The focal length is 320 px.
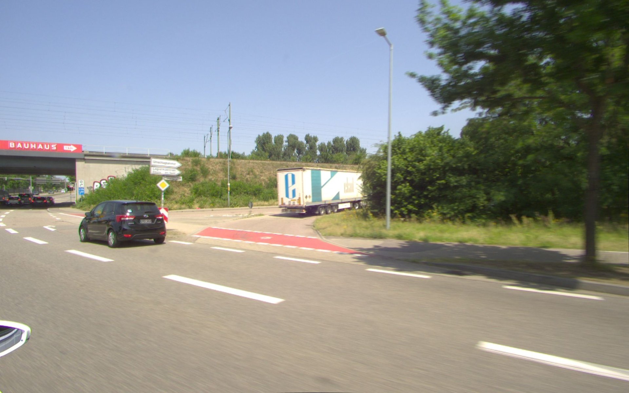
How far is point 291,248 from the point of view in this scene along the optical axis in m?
11.3

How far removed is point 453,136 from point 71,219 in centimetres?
2785

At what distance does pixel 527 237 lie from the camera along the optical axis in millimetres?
11111

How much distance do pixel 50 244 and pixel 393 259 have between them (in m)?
11.9

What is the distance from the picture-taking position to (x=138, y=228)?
10.6 meters

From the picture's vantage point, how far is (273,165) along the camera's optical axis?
2021 inches

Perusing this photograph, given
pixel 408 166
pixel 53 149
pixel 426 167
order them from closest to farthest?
1. pixel 426 167
2. pixel 408 166
3. pixel 53 149

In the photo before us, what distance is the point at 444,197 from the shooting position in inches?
716

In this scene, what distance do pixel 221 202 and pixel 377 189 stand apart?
21.2 m

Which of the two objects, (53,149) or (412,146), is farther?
(53,149)

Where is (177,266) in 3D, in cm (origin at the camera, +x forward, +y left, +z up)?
(785, 334, -149)

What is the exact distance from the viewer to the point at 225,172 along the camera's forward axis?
44.7 metres

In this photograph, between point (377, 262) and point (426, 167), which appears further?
point (426, 167)

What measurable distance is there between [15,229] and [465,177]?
2420 centimetres

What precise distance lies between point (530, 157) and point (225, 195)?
105 feet

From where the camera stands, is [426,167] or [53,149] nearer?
[426,167]

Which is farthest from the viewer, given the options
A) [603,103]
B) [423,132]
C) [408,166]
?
[423,132]

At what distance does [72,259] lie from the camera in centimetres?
850

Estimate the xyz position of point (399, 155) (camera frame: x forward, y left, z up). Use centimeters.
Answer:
(2045, -541, 288)

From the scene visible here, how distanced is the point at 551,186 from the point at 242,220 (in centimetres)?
1832

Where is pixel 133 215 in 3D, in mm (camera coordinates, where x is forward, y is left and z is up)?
(10635, 6005, -408)

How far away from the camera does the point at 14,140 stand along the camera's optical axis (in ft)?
125

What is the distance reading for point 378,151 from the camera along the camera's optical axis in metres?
23.4
